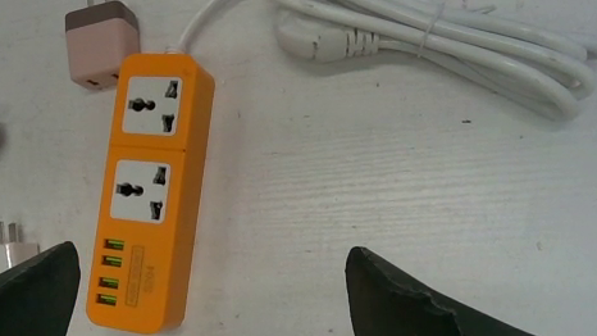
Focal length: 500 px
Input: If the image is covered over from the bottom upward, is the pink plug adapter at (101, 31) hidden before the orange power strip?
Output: no
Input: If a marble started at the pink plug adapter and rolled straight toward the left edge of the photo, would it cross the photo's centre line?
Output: no
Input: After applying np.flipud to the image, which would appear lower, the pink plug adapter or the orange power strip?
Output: the pink plug adapter
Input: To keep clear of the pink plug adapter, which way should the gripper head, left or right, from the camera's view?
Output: right
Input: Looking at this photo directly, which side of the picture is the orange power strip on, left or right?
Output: left
